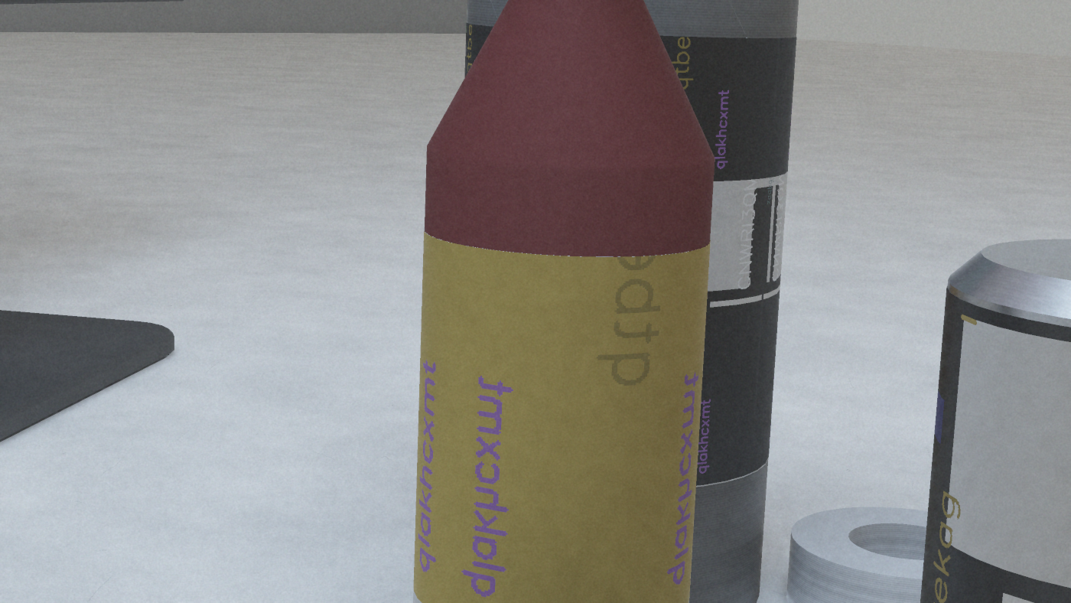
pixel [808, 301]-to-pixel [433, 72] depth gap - 2.015 metres
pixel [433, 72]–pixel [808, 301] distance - 2.076 metres
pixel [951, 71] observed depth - 3.797 metres
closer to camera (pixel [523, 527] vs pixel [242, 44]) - Pixel [523, 527]
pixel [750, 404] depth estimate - 0.467 metres
